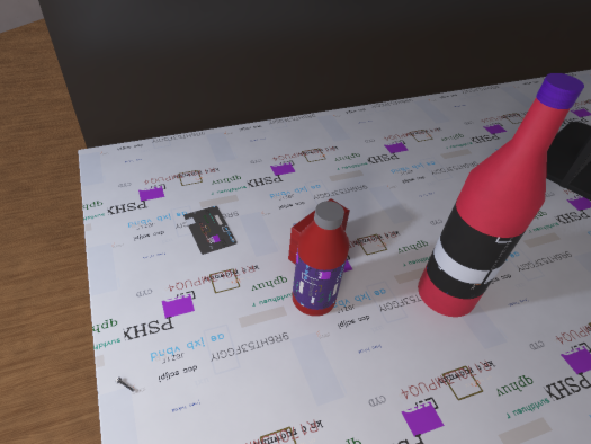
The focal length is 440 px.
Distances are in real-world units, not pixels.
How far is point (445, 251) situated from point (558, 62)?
115.7 centimetres

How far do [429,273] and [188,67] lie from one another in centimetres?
68.1

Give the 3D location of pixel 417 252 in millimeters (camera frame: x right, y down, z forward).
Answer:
(175, 45, 643)

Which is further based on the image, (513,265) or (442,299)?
(513,265)

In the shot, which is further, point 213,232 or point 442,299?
point 213,232

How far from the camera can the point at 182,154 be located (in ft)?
2.50

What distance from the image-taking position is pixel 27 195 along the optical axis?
1.71 meters

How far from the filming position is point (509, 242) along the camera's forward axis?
471mm

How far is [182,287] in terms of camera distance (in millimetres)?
568

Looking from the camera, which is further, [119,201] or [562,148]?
[562,148]

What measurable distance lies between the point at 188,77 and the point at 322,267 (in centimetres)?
65.6

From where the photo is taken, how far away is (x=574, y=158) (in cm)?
81.9

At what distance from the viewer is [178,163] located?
74.5cm

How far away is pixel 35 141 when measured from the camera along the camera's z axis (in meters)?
1.95

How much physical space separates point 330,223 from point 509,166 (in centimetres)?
17.6

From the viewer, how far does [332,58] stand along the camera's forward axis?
1.06 meters

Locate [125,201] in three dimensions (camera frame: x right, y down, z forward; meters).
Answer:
(-0.263, -0.032, 0.672)
